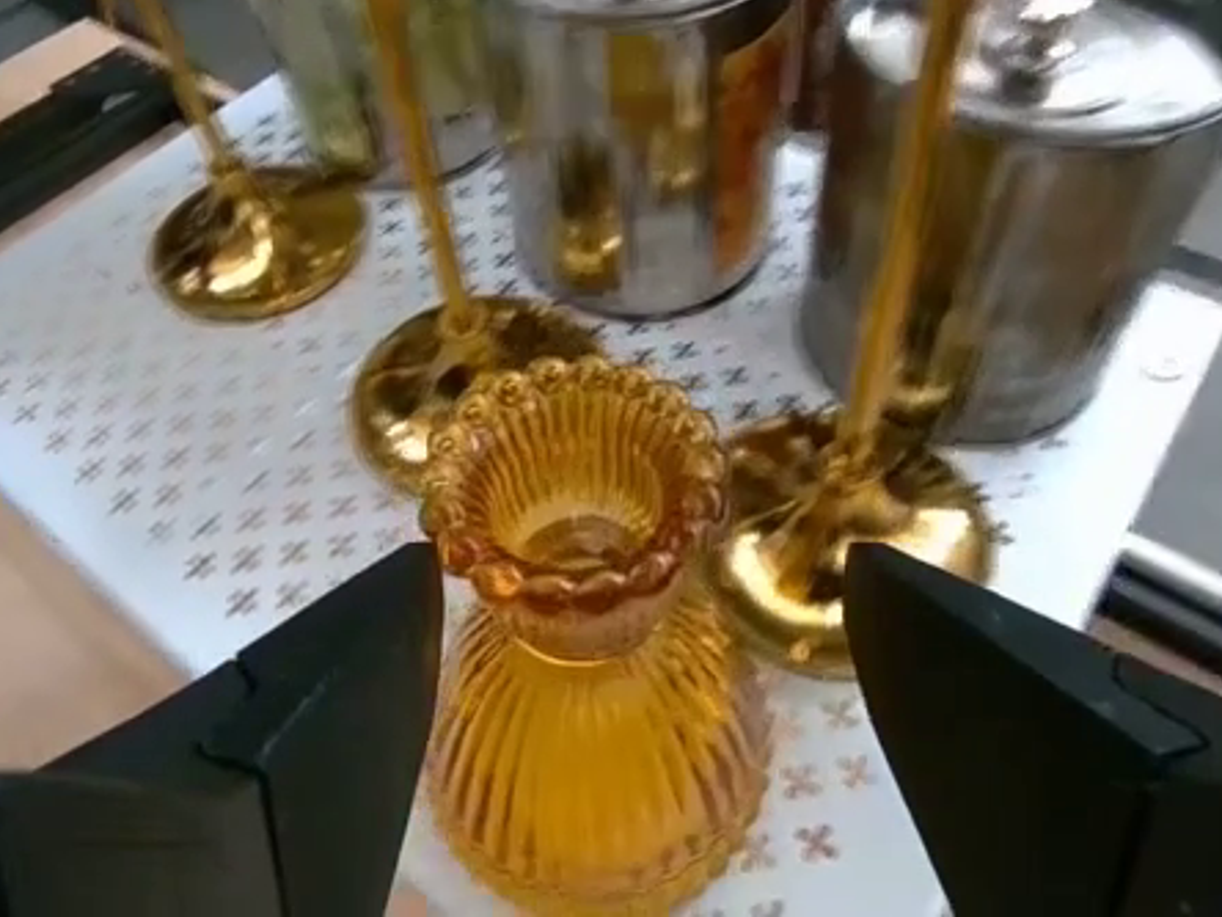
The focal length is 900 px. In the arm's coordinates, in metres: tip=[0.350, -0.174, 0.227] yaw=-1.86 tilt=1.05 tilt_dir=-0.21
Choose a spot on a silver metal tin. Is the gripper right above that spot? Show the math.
Silver metal tin: at (642, 34)
Going straight down, the gripper lands at: (684, 706)
Gap right in the image: about 0.002 m
Gap up in the image: about 0.122 m
Image right, in the arm's axes = (cos(yaw), sin(yaw)) = (cos(-1.86), sin(-1.86)) = (-0.285, -0.958)
Image up, in the arm's axes = (-sin(yaw), cos(yaw)) = (0.958, -0.285)
Move = gap right * image right + gap up * image up = 0.002 * (-0.285, -0.958) + 0.122 * (0.958, -0.285) = (0.116, -0.037) m
Goal = tip + move = (0.350, -0.174) + (0.116, -0.037) = (0.466, -0.211) m
Distance to move = sqrt(0.116^2 + (-0.037)^2) = 0.122 m
Lined up (within 0.02 m)? 0.122 >= 0.02, so no
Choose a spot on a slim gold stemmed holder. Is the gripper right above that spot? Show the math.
Slim gold stemmed holder: at (843, 480)
Going straight down, the gripper lands at: (684, 706)
Gap right in the image: about 0.035 m
Gap up in the image: about 0.051 m
Image right, in the arm's axes = (cos(yaw), sin(yaw)) = (cos(-1.86), sin(-1.86)) = (-0.285, -0.958)
Image up, in the arm's axes = (-sin(yaw), cos(yaw)) = (0.958, -0.285)
Move = gap right * image right + gap up * image up = 0.035 * (-0.285, -0.958) + 0.051 * (0.958, -0.285) = (0.039, -0.048) m
Goal = tip + move = (0.350, -0.174) + (0.039, -0.048) = (0.389, -0.222) m
Distance to move = sqrt(0.039^2 + (-0.048)^2) = 0.062 m
Lined up (within 0.02 m)? 0.062 >= 0.02, so no
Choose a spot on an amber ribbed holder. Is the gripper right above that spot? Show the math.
Amber ribbed holder: at (598, 739)
Going straight down, the gripper lands at: (684, 706)
Gap right in the image: about -0.013 m
Gap up in the image: about -0.005 m
Image right, in the arm's axes = (cos(yaw), sin(yaw)) = (cos(-1.86), sin(-1.86)) = (-0.285, -0.958)
Image up, in the arm's axes = (-sin(yaw), cos(yaw)) = (0.958, -0.285)
Move = gap right * image right + gap up * image up = -0.013 * (-0.285, -0.958) + (-0.005) * (0.958, -0.285) = (-0.001, 0.014) m
Goal = tip + move = (0.350, -0.174) + (-0.001, 0.014) = (0.349, -0.160) m
Distance to move = sqrt((-0.001)^2 + 0.014^2) = 0.014 m
Lined up (within 0.02 m)? 0.014 < 0.02, so yes
